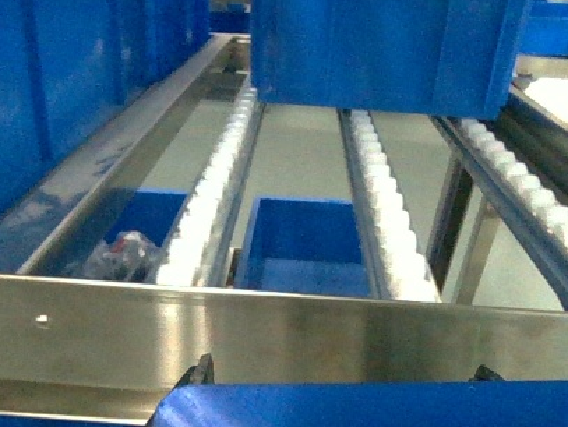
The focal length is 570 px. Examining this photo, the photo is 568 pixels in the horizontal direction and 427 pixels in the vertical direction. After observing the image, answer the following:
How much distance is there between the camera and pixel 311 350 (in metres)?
0.286

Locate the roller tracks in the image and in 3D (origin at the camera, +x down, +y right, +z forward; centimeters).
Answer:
(211, 190), at (-1.8, -6.0, 47.7)

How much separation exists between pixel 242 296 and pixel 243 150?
1.147ft

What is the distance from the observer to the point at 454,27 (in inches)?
26.86

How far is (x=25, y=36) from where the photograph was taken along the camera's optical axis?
41.0 cm

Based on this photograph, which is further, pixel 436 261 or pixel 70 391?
pixel 436 261

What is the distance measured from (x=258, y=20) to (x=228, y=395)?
0.678m

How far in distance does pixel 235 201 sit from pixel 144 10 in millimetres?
335

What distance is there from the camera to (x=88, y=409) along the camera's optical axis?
318 millimetres

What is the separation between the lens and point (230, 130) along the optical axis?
2.059 feet

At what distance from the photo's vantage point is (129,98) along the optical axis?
2.171 ft

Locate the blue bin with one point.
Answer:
[300,246]

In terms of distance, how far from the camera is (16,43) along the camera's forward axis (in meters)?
0.396

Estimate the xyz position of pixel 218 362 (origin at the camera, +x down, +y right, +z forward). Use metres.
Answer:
(0.078, -0.034, 0.291)

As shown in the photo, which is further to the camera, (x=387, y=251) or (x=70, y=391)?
(x=387, y=251)

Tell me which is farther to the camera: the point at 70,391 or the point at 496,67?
the point at 496,67

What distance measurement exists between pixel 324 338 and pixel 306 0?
0.509m

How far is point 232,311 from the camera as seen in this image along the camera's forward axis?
27.7 cm

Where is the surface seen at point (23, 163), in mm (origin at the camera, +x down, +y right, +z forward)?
(-35, -187, 412)
